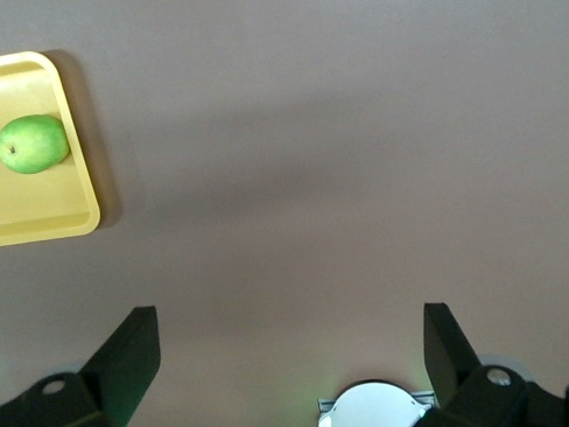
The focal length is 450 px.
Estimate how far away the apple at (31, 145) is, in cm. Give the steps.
Real size: about 7.6 cm
Opposite edges: (21, 117), (42, 171)
Apparent size = sqrt((42 - 21)^2 + (171 - 117)^2) = 58 px
Distance from the camera = focal length * real size / apparent size = 450 * 7.6 / 58 = 59.0 cm
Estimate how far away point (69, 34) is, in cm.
60.7
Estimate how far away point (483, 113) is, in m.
0.59
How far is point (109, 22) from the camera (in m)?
0.60
